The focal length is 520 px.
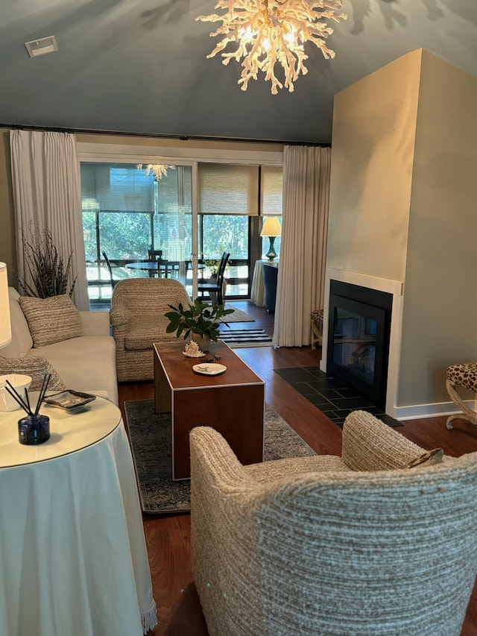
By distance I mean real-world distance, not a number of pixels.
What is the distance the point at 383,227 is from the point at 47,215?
11.0 feet

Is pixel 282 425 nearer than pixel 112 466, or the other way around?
pixel 112 466

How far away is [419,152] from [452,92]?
1.58 feet

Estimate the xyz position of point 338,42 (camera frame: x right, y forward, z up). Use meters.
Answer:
(0.77, 3.94, 2.10)

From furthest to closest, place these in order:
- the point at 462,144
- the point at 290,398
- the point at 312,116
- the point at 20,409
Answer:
the point at 312,116
the point at 290,398
the point at 462,144
the point at 20,409

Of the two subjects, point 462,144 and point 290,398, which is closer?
point 462,144

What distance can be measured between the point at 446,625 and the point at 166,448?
2.15 metres

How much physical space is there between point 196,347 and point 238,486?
1.99 metres

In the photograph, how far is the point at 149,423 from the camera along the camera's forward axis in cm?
366

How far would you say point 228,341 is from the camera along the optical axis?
20.2 feet

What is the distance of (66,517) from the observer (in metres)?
1.54

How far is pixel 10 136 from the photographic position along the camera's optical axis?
5.04 metres

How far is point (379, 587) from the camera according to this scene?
1.17m

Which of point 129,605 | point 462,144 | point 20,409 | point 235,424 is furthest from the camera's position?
point 462,144

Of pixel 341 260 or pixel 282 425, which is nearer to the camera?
pixel 282 425

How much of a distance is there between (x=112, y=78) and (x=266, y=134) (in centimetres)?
192

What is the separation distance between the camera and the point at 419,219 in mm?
3605

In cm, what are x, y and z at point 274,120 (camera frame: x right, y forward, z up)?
(38, 548, 210)

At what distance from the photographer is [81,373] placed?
10.8ft

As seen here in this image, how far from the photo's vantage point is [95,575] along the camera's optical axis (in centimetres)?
159

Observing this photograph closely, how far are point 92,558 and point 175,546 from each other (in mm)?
808

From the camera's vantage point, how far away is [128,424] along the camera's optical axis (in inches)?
143

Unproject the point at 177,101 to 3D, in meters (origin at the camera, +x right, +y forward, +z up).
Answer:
(-0.59, 4.98, 2.09)
